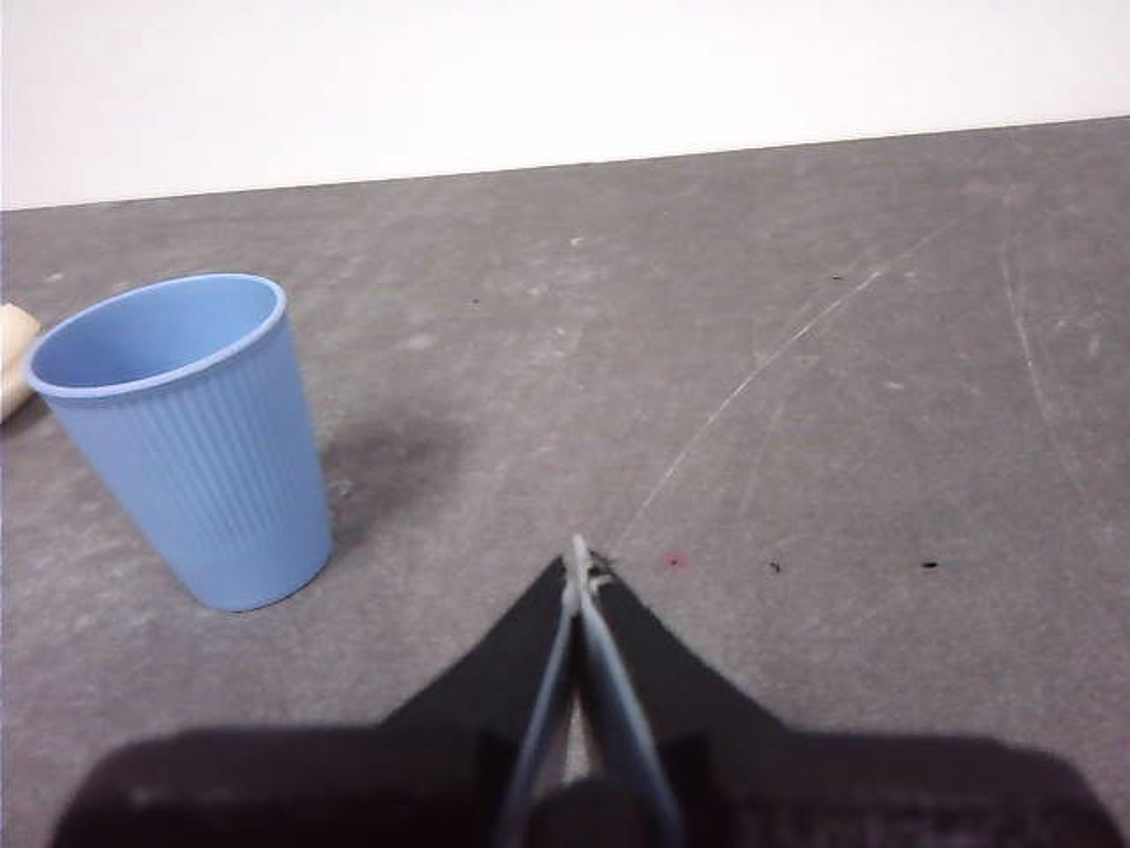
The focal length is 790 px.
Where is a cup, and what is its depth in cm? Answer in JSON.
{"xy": [173, 384], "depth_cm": 24.5}
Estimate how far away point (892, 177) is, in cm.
60.7
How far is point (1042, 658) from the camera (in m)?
0.248
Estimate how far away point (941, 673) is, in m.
0.248
